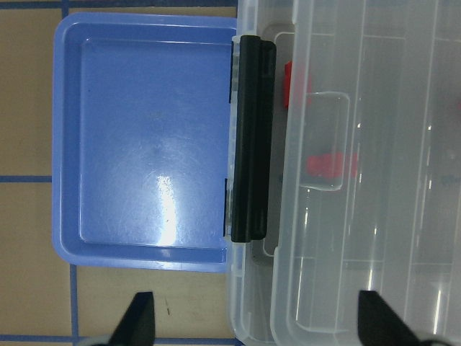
<question>More than 2 inches wide: is that true of the latch? Return a boolean.</question>
<answer>false</answer>
<question>How long is the latch physically?</question>
<answer>Probably 7.0 inches.</answer>
<question>At what distance from the camera does the latch appear?</question>
<answer>Estimated at 11.4 inches.</answer>
